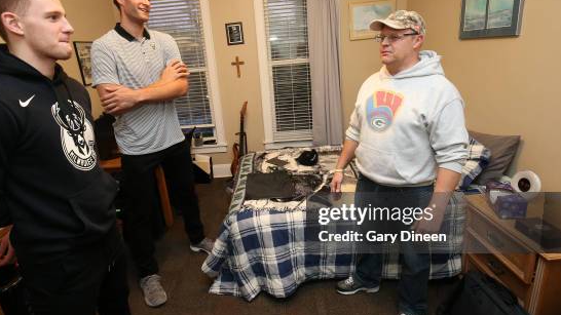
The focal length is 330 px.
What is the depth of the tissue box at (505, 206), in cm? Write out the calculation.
Endpoints: (488, 201), (527, 201)
Actual span ≈ 19.5 cm
Apparent span = 527 - 488 = 39 px
Distance from the camera = focal length × actual span / apparent span = 330 × 19.5 / 39 = 165.0 cm
